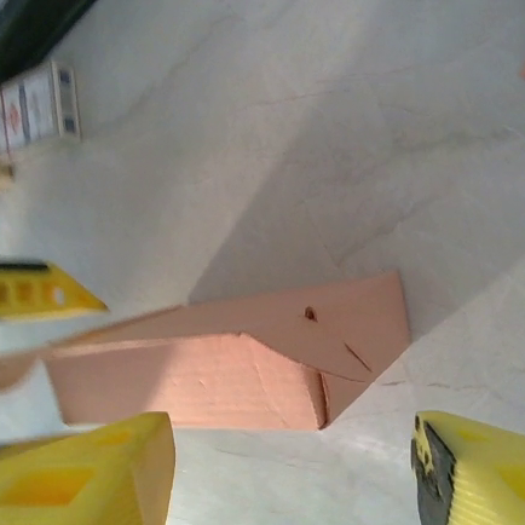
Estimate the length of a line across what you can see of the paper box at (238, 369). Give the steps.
Physical size ≈ 17.7 cm
Edges: (56, 398), (410, 342)
Apparent size = √((410 - 56)² + (398 - 342)²) = 358 px
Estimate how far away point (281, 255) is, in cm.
28.5
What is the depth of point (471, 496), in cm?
6.5
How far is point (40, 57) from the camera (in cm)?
38.5
